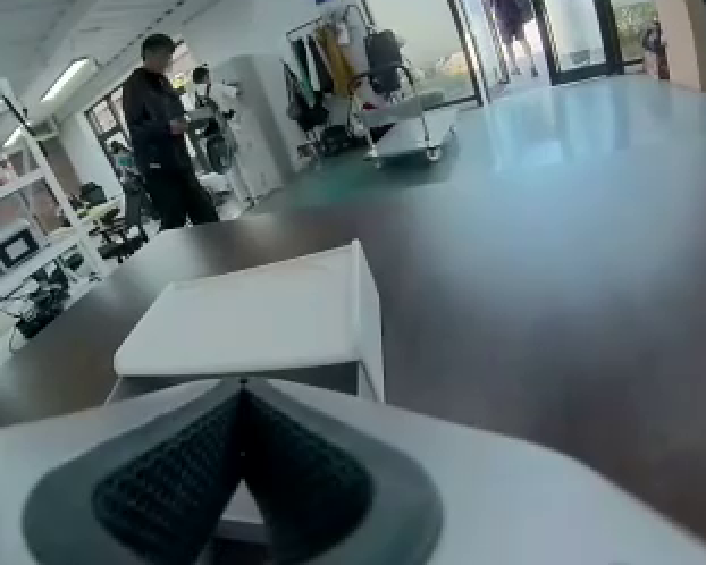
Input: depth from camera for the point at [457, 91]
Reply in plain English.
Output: Around 147.4 in.
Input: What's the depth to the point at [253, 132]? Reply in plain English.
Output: That's 147.2 in.
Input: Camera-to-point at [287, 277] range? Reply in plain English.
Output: Around 12.9 in.
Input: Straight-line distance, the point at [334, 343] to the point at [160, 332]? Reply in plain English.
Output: My estimate is 7.1 in.
